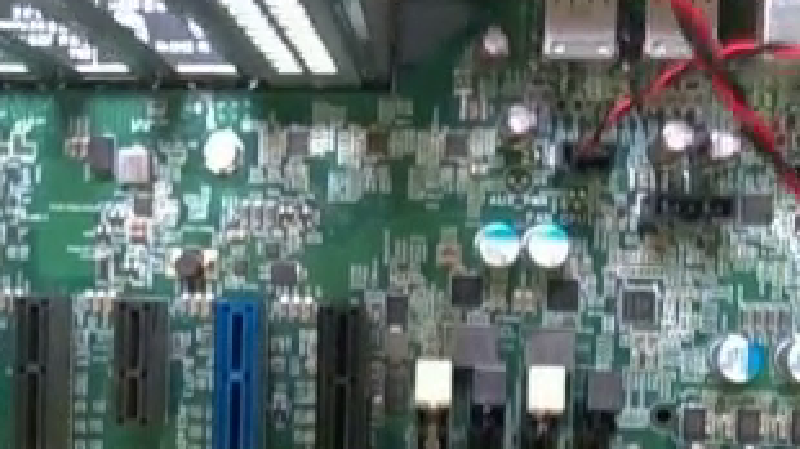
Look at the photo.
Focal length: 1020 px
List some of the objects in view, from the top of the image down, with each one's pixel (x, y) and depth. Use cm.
- cylindrical capacitor: [496, 243]; 19.4 cm
- cylindrical capacitor: [545, 246]; 19.3 cm
- black RAM slot: [140, 326]; 20.1 cm
- cylindrical capacitor: [736, 359]; 19.0 cm

